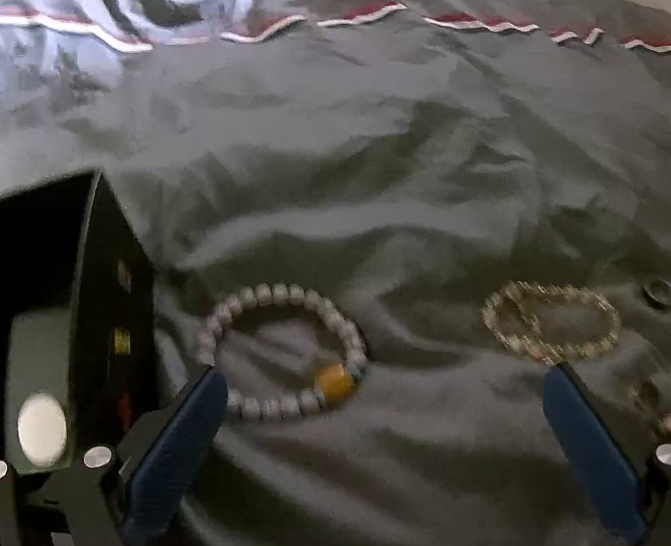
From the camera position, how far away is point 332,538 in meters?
0.117

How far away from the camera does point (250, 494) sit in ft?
0.408

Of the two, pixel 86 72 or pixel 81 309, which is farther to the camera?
pixel 86 72

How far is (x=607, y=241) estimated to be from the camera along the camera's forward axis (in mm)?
195

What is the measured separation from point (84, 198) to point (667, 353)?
28.0cm

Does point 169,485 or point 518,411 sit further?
point 518,411

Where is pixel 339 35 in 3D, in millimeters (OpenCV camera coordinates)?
(-2, -191, 297)

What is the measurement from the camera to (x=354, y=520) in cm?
11.8

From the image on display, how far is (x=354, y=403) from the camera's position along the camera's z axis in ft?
0.488

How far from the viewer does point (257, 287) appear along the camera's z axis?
7.00 inches

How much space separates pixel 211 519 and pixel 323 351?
0.081 metres

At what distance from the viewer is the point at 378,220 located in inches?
7.47

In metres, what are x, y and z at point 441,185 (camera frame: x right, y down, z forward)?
(0.054, -0.045, 0.206)

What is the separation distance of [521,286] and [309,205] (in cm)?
11.0

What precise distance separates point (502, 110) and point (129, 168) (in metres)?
0.228

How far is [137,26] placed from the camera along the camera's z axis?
318 mm
